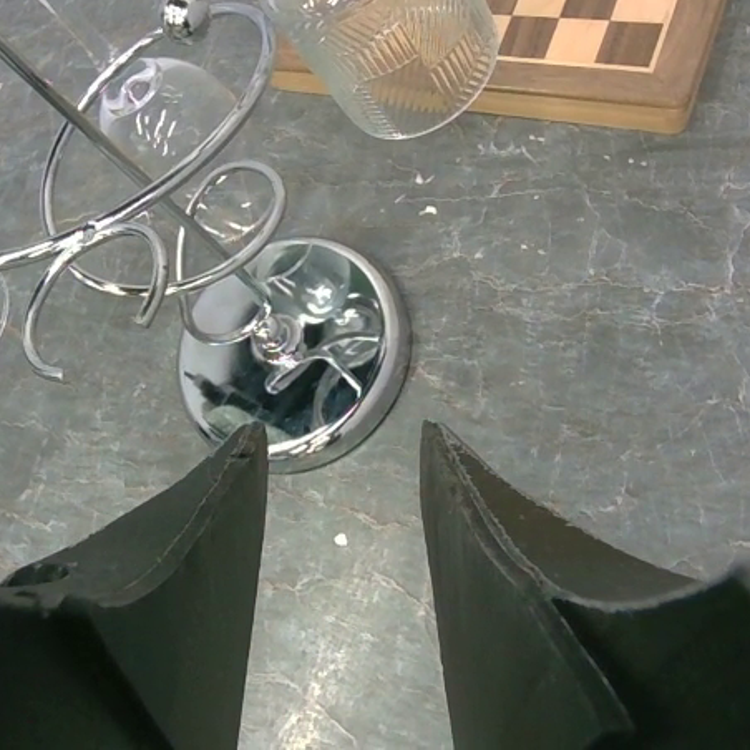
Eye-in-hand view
Is the chessboard at column 608, row 19 right of the gripper or left of it? Format: JSON -> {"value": "right"}
how far in front of the tool tip is the chessboard at column 608, row 19, along the approach
Use centimeters. Round it. Format: JSON -> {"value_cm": 33}
